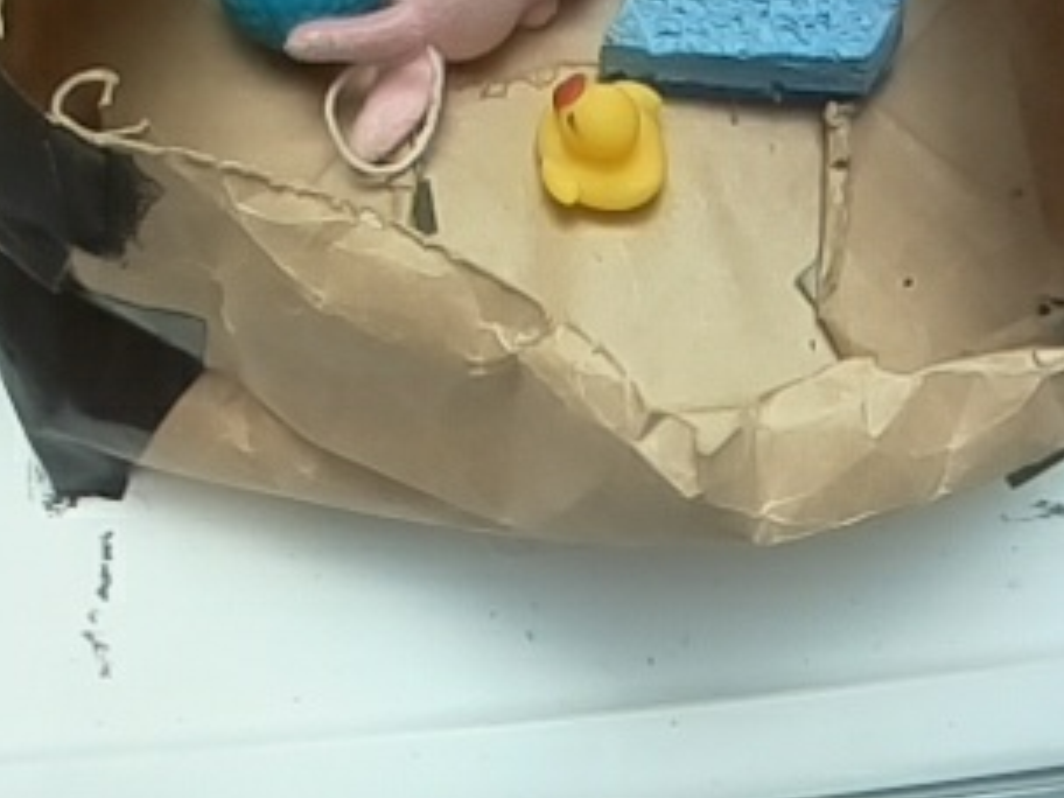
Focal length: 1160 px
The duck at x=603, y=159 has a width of 0.03 m.
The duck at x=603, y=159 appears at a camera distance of 0.28 m.
